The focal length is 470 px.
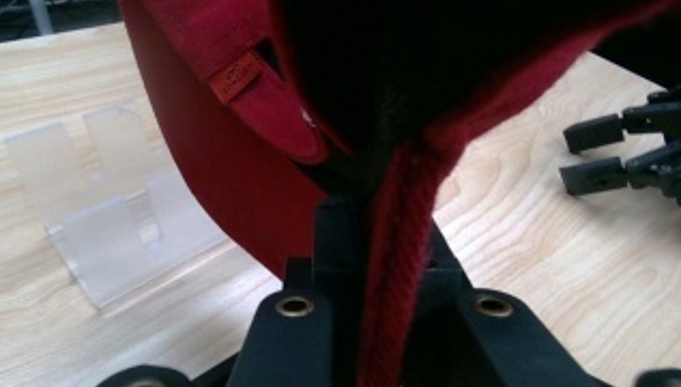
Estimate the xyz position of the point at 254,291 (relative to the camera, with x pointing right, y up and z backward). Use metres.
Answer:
(-0.065, -0.074, -0.346)

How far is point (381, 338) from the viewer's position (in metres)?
0.077

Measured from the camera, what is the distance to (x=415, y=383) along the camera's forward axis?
0.086 m

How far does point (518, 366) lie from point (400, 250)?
0.023m

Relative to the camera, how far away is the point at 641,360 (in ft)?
1.094

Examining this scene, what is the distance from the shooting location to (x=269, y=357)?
0.062m

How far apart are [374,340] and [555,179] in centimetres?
45.7

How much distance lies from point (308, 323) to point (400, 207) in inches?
0.88

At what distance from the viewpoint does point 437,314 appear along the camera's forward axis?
0.271 ft

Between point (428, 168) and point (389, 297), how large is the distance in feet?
0.072

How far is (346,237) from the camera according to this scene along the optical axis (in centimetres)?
9.4

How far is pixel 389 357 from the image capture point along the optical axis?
78 mm

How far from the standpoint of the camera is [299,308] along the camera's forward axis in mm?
75

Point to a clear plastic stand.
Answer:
(114, 201)

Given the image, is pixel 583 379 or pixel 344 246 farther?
pixel 344 246

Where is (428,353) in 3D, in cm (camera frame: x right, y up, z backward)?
(1.6, -2.9, -8.4)
